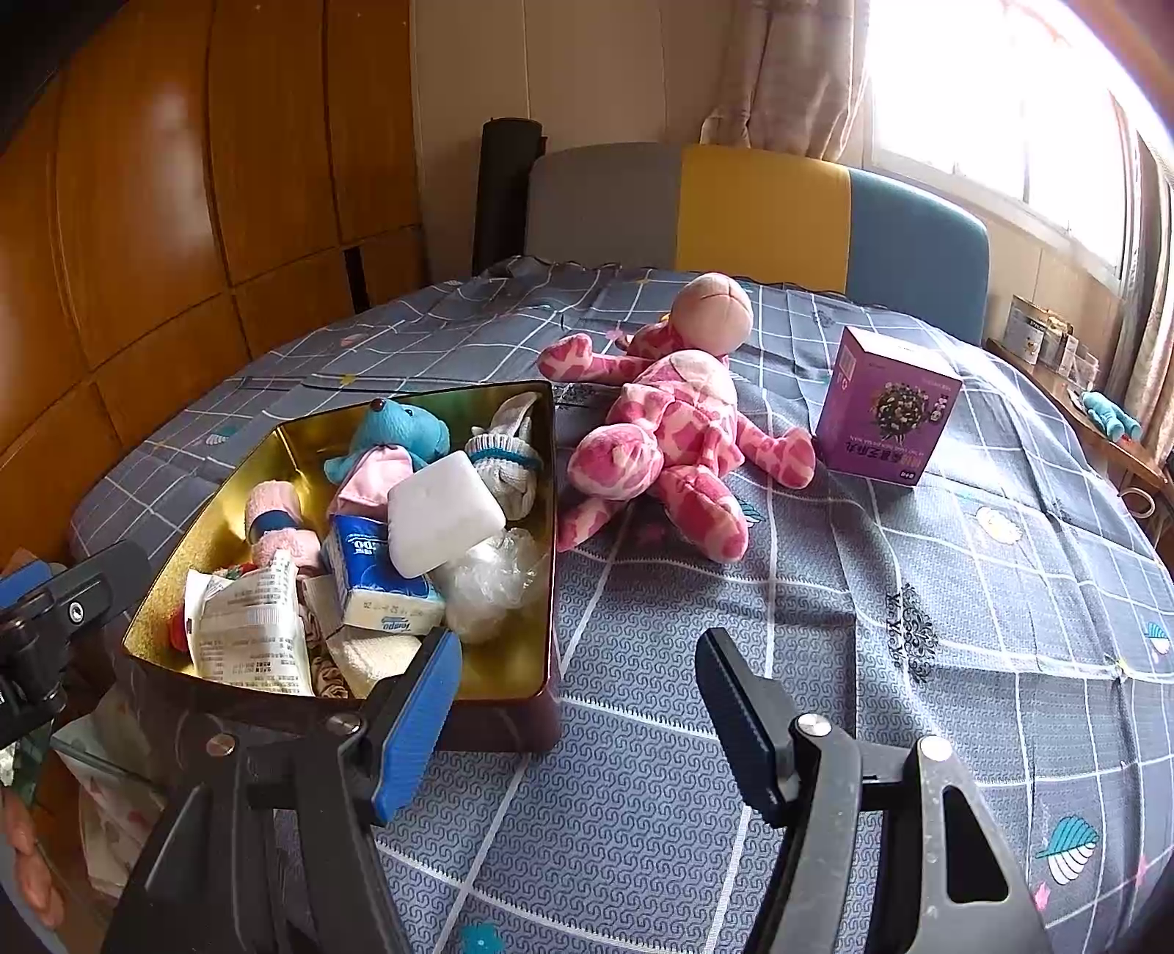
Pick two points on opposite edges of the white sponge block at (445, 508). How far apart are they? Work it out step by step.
Actual span ≈ 5.7 cm
Endpoints: (388, 545), (485, 484)
Span in the image = √((485 - 388)² + (545 - 484)²) = 115 px
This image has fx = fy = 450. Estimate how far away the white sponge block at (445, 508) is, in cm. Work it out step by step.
Depth = focal length · actual span / span in the image = 450 · 5.7 / 115 = 22.3 cm
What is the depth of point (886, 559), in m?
0.263
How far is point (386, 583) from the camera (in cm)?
19.5
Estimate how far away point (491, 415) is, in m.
0.371
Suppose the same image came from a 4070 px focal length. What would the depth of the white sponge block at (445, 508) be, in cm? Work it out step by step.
Depth = focal length · actual span / span in the image = 4070 · 5.7 / 115 = 201.7 cm
